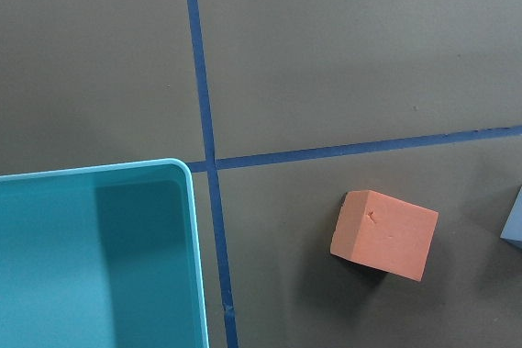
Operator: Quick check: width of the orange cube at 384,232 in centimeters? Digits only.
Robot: 7.8
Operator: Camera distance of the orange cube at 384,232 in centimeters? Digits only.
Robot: 35.5
